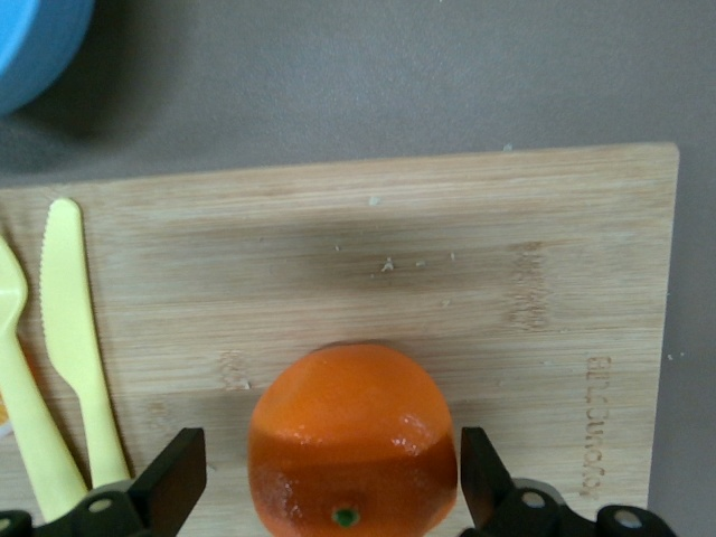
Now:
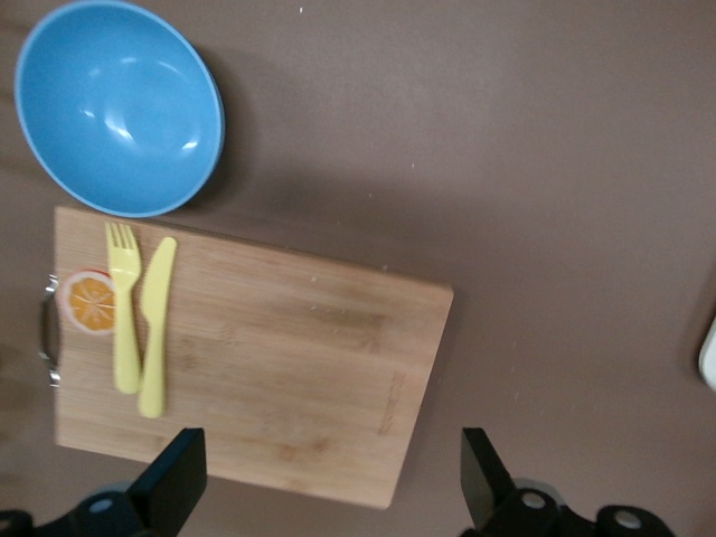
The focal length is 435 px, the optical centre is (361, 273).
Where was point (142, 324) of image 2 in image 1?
[62, 397]
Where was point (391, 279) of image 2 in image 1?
[535, 156]
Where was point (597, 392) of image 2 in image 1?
out of view
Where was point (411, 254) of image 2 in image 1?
[557, 101]
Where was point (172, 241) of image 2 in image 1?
[70, 206]
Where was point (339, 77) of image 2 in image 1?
out of view
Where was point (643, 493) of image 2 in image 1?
out of view
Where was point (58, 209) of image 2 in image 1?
out of view
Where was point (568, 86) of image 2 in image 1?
out of view
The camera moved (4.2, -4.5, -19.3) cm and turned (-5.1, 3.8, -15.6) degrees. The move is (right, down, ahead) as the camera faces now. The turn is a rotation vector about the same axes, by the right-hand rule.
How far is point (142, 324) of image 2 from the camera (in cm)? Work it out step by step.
Same point in image 1: (62, 397)
Lens distortion: small
With the camera's turn undone = (62, 397) rotated by (5.1, -3.8, 15.6) degrees = (4, 270)
Disparity in x = 4 - 142 = -138 px
Pixels from centre = 4 - 361 = -357 px
Depth = (focal length · move right - pixels from centre · move ahead) / disparity = (435 · 4.2 - (-357) · (-19.3)) / (-138) = (1827 - 6890.1) / (-138) = -5063.1 / (-138) = 36.7 cm
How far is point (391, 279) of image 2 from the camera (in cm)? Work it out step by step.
Same point in image 1: (535, 156)
Lens distortion: small
With the camera's turn undone = (535, 156) rotated by (5.1, -3.8, 15.6) degrees = (536, 165)
Disparity in x = 536 - 391 = 145 px
Pixels from centre = 536 - 361 = 175 px
Depth = (focal length · move right - pixels from centre · move ahead) / disparity = (435 · 4.2 - 175 · (-19.3)) / 145 = (1827 - (-3377.5)) / 145 = 5204.5 / 145 = 35.9 cm
